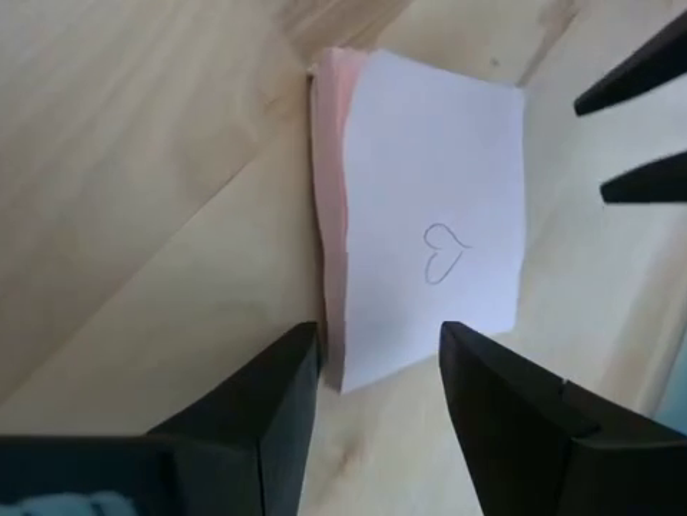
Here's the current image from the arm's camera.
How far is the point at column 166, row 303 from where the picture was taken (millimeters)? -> 84 mm.
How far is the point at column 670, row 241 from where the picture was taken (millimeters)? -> 261 mm.
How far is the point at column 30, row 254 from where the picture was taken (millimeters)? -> 70 mm.
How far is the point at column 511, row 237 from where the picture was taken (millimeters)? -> 145 mm.
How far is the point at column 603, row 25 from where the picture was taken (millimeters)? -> 186 mm.
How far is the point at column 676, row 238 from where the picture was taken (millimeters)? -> 266 mm.
